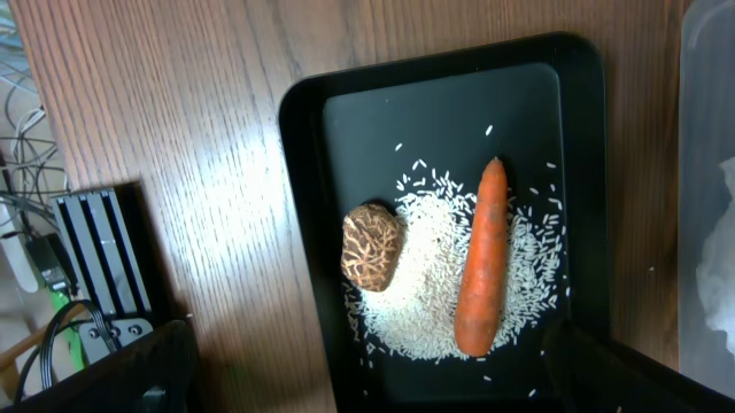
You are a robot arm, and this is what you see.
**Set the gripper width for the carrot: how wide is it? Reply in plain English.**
The carrot: about 1.0 in.

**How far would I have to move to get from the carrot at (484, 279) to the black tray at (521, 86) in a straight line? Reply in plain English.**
~5.1 in

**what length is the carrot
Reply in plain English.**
That's around 5.4 in.

